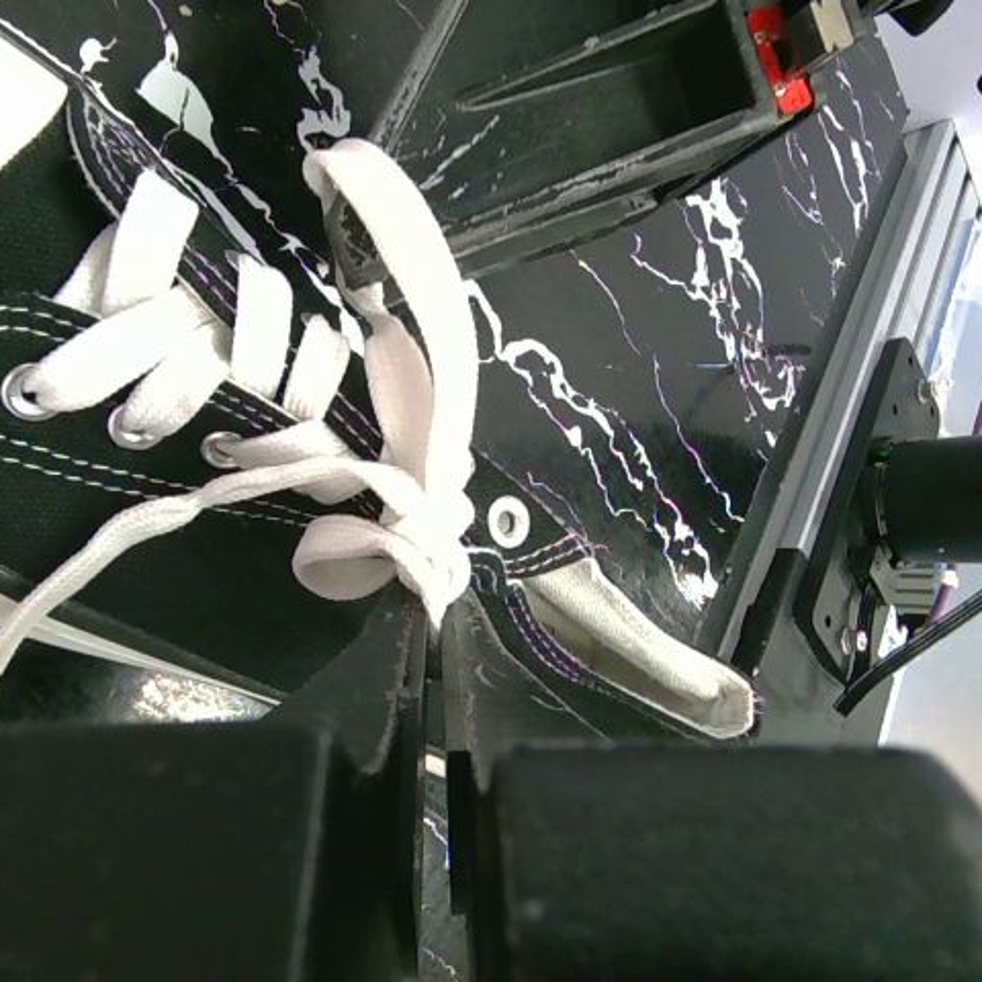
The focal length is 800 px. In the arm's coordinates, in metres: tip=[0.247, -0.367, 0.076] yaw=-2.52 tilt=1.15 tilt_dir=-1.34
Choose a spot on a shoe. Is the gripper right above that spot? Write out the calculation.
Shoe: at (13, 393)
Spot straight below the gripper: (347, 601)
Gap right in the picture ≈ -0.070 m
Gap up in the picture ≈ 0.031 m
Picture right, in the arm's axes = (cos(yaw), sin(yaw)) = (cos(-2.52), sin(-2.52)) = (-0.813, -0.582)
Picture up, in the arm's axes = (-sin(yaw), cos(yaw)) = (0.582, -0.813)
Move = gap right * picture right + gap up * picture up = -0.070 * (-0.813, -0.582) + 0.031 * (0.582, -0.813) = (0.075, 0.016) m
Target = tip + move = (0.247, -0.367) + (0.075, 0.016) = (0.322, -0.351) m
Length of the move = sqrt(0.075^2 + 0.016^2) = 0.077 m
Lined up (within 0.02 m)? 0.077 >= 0.02, so no
